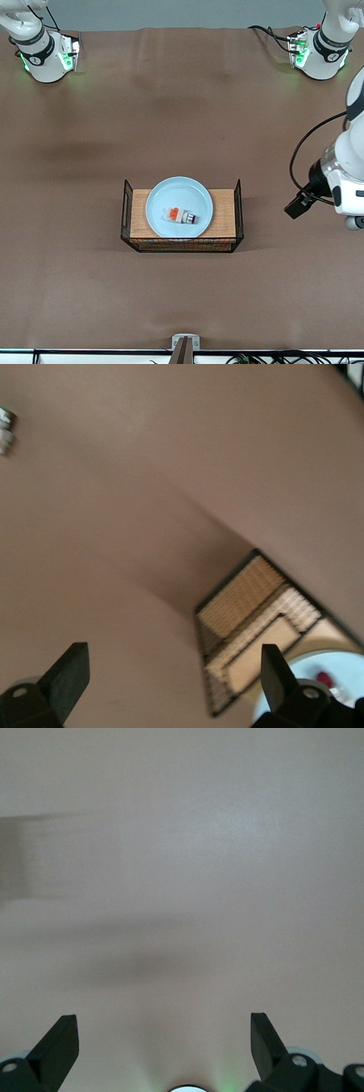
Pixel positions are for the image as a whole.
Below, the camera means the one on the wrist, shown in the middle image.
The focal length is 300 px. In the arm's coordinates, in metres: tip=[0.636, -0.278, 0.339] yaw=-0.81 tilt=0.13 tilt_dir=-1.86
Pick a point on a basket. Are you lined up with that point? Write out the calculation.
Basket: pixel (252, 622)
Going straight down, the gripper lands at: (173, 544)
Gap right in the picture: about 0.094 m
Gap up in the picture: about -0.070 m
Picture right, in the arm's axes = (cos(yaw), sin(yaw)) = (cos(-0.81), sin(-0.81)) = (0.689, -0.724)
Picture up, in the arm's axes = (-sin(yaw), cos(yaw)) = (0.724, 0.689)
Move = gap right * picture right + gap up * picture up = 0.094 * (0.689, -0.724) + (-0.070) * (0.724, 0.689) = (0.014, -0.116) m
New position = tip + move = (0.636, -0.278) + (0.014, -0.116) = (0.650, -0.394) m
Distance to move = sqrt(0.014^2 + (-0.116)^2) = 0.117 m
Lined up (within 0.02 m)? 0.117 >= 0.02, so no
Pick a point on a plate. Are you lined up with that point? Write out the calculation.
Plate: pixel (350, 686)
Going straight down, the gripper lands at: (173, 544)
Gap right in the picture: about 0.231 m
Gap up in the picture: about -0.172 m
Picture right, in the arm's axes = (cos(yaw), sin(yaw)) = (cos(-0.81), sin(-0.81)) = (0.689, -0.724)
Picture up, in the arm's axes = (-sin(yaw), cos(yaw)) = (0.724, 0.689)
Move = gap right * picture right + gap up * picture up = 0.231 * (0.689, -0.724) + (-0.172) * (0.724, 0.689) = (0.035, -0.286) m
New position = tip + move = (0.636, -0.278) + (0.035, -0.286) = (0.671, -0.564) m
Distance to move = sqrt(0.035^2 + (-0.286)^2) = 0.288 m
Lined up (within 0.02 m)? 0.288 >= 0.02, so no
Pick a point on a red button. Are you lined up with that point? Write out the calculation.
Red button: pixel (324, 677)
Going straight down, the gripper lands at: (173, 544)
Gap right in the picture: about 0.191 m
Gap up in the picture: about -0.152 m
Picture right, in the arm's axes = (cos(yaw), sin(yaw)) = (cos(-0.81), sin(-0.81)) = (0.689, -0.724)
Picture up, in the arm's axes = (-sin(yaw), cos(yaw)) = (0.724, 0.689)
Move = gap right * picture right + gap up * picture up = 0.191 * (0.689, -0.724) + (-0.152) * (0.724, 0.689) = (0.022, -0.243) m
New position = tip + move = (0.636, -0.278) + (0.022, -0.243) = (0.658, -0.521) m
Distance to move = sqrt(0.022^2 + (-0.243)^2) = 0.244 m
Lined up (within 0.02 m)? 0.244 >= 0.02, so no
